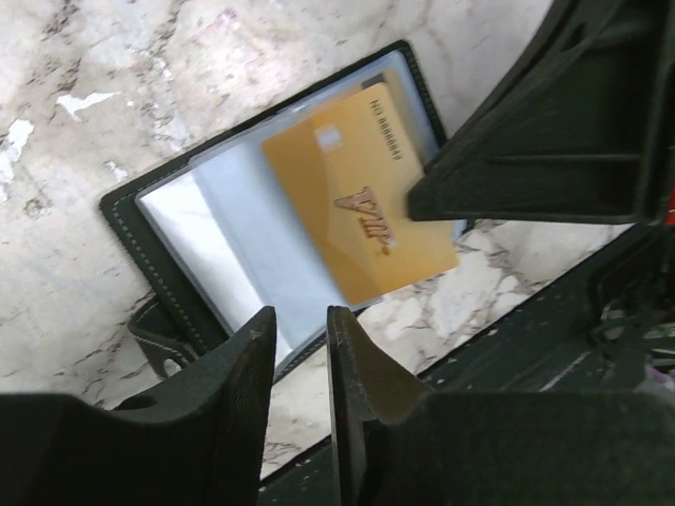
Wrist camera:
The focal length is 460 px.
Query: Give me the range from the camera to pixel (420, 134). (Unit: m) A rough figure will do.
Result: 0.22 m
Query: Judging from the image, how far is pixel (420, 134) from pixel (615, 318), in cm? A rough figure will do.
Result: 23 cm
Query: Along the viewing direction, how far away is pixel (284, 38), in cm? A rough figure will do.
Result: 19 cm
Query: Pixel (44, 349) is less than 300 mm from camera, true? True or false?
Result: true
